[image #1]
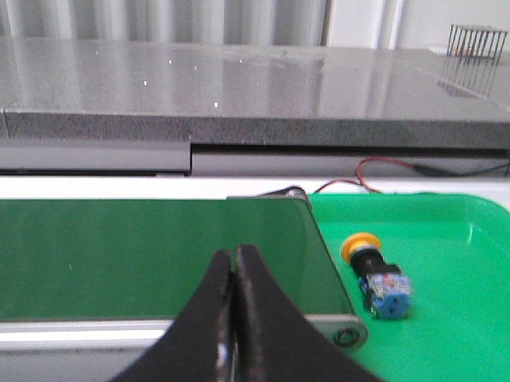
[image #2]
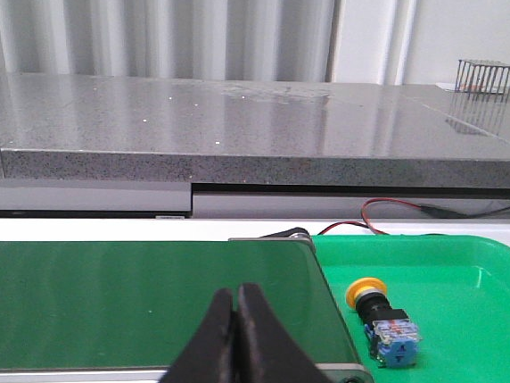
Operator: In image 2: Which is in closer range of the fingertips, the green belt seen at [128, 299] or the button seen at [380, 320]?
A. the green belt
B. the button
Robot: A
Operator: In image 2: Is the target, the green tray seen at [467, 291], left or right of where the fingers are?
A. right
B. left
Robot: A
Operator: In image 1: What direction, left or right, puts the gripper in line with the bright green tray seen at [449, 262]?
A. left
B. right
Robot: B
